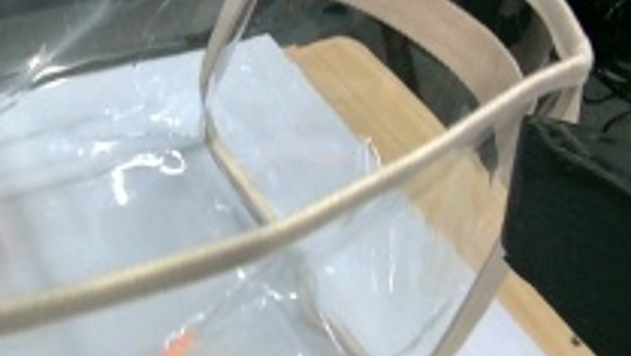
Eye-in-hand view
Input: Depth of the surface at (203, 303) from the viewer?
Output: Roughly 36.4 centimeters
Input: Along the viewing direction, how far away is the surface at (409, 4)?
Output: Roughly 31.9 centimeters
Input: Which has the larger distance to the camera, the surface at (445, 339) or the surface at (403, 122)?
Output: The surface at (403, 122)
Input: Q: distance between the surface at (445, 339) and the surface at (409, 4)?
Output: Roughly 15.5 centimeters
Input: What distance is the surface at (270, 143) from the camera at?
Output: Roughly 45.1 centimeters
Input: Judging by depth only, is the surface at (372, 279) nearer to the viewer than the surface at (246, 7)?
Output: No
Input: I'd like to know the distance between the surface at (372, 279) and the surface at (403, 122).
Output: Roughly 14.3 centimeters
